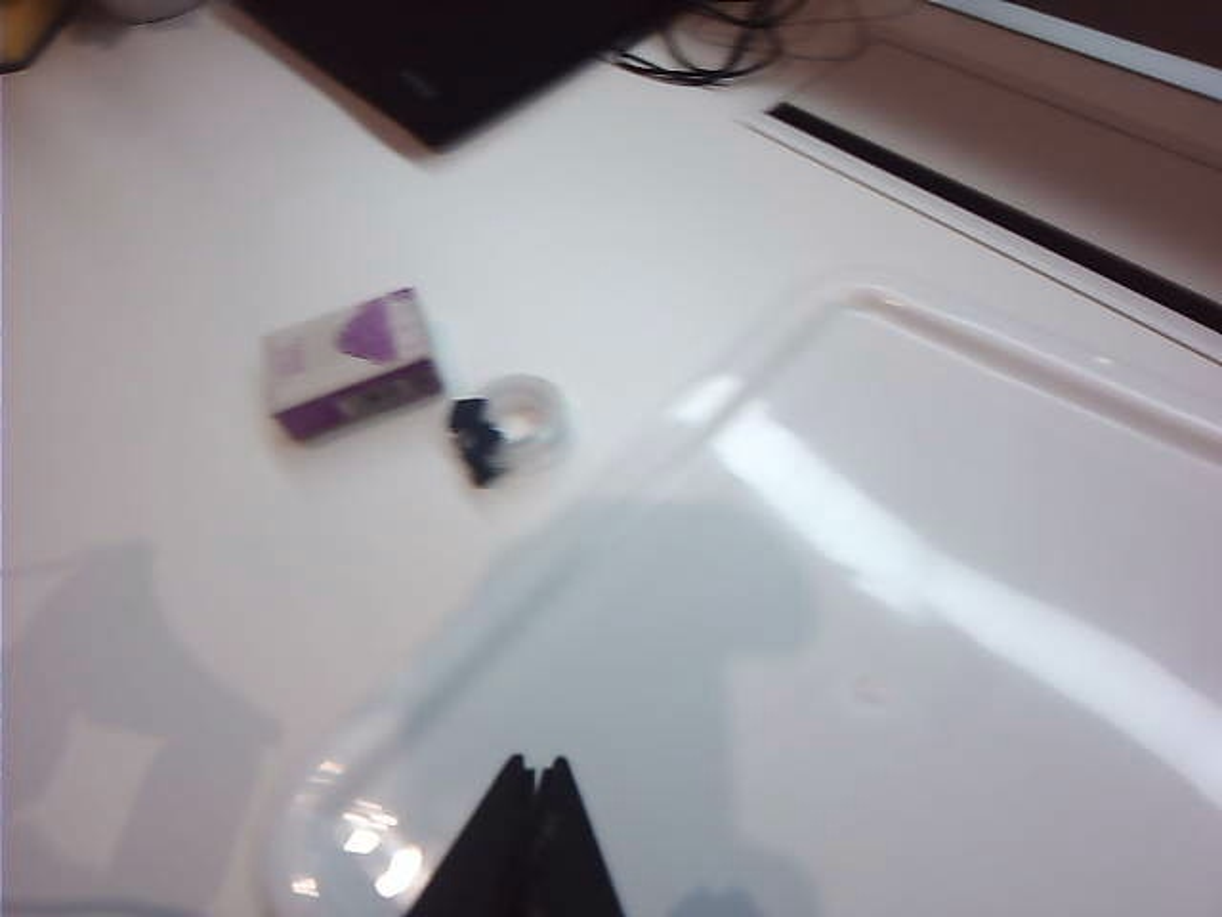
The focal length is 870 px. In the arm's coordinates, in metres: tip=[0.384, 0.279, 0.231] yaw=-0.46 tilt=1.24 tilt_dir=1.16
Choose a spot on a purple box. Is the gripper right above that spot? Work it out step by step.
Purple box: at (350, 363)
Going straight down, the gripper lands: below the picture
Gap right in the picture ≈ -0.141 m
Gap up in the picture ≈ 0.244 m
Picture right, in the arm's axes = (cos(yaw), sin(yaw)) = (cos(-0.46), sin(-0.46)) = (0.896, -0.444)
Picture up, in the arm's axes = (-sin(yaw), cos(yaw)) = (0.444, 0.896)
Move = gap right × picture right + gap up × picture up = -0.141 × (0.896, -0.444) + 0.244 × (0.444, 0.896) = (-0.018, 0.281) m
Target = tip + move = (0.384, 0.279) + (-0.018, 0.281) = (0.366, 0.560) m
Length of the move = √((-0.018)² + 0.281²) = 0.282 m
Lined up (within 0.02 m)? 0.282 ≥ 0.02, so no
